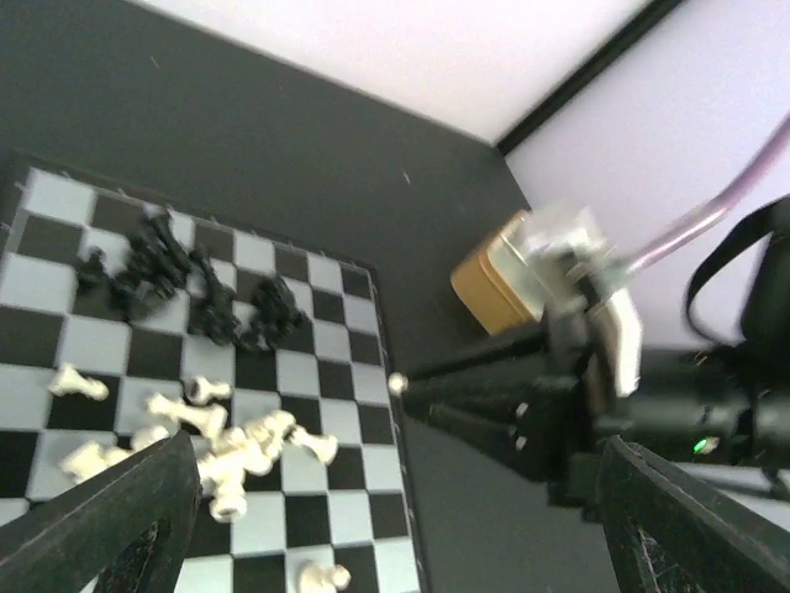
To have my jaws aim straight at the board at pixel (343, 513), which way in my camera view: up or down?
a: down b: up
a
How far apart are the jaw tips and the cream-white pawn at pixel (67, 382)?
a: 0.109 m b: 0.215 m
b
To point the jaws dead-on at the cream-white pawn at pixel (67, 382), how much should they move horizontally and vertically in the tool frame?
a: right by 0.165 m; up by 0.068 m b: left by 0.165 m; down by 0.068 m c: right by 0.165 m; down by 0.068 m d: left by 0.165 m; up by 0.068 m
b
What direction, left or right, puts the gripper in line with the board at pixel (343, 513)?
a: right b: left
b
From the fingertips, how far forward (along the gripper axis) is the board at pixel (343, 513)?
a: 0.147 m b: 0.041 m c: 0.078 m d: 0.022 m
a
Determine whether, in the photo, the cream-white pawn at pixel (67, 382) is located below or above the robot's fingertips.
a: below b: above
b
